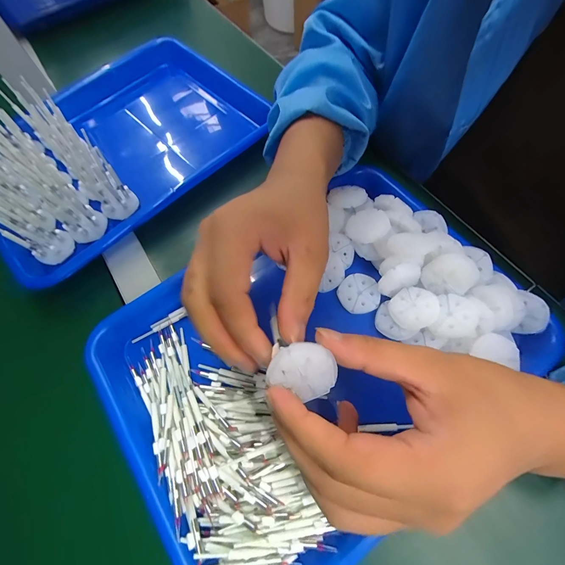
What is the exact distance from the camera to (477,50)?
20.1 cm

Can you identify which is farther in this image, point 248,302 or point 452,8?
point 452,8

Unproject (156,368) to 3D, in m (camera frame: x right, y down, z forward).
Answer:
(-0.110, 0.076, 0.260)

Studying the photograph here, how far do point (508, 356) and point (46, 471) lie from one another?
87.0 centimetres

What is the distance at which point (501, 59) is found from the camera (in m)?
0.200

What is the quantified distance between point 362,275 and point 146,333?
0.209 metres

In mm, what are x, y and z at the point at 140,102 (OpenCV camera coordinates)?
(-215, -273, 448)

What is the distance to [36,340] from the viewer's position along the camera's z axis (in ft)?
2.116

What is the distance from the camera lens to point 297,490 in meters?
0.202

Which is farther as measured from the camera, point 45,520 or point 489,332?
point 45,520

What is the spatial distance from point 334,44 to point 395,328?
278mm

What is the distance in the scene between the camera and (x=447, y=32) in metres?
0.223

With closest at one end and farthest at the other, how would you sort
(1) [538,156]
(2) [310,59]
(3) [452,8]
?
(3) [452,8] < (1) [538,156] < (2) [310,59]

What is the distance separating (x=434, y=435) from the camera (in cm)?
13.0

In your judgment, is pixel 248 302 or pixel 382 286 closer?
pixel 248 302

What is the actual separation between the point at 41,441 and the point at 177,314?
0.642 meters

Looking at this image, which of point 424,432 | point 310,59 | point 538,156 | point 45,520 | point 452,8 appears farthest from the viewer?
point 45,520

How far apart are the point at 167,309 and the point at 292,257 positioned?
153 millimetres

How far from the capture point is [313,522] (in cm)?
19.5

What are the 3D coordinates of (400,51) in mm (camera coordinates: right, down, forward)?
(104, -203, 261)

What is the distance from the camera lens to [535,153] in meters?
0.236

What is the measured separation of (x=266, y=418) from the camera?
23.3 cm

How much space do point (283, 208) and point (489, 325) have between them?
0.611 ft
